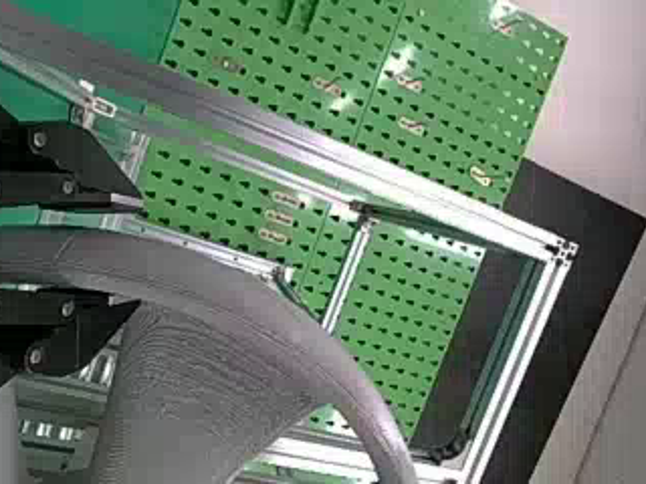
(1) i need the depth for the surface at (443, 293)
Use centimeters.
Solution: I'd estimate 128.0 cm.
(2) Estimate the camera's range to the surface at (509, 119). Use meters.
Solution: Looks like 1.251 m.
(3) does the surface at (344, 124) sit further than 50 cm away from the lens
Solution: Yes
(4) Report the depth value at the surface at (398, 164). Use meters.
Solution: Around 1.180 m.
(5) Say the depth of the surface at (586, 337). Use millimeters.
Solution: Around 1563 mm.
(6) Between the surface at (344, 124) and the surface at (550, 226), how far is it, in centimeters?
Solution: Approximately 79.9 cm.
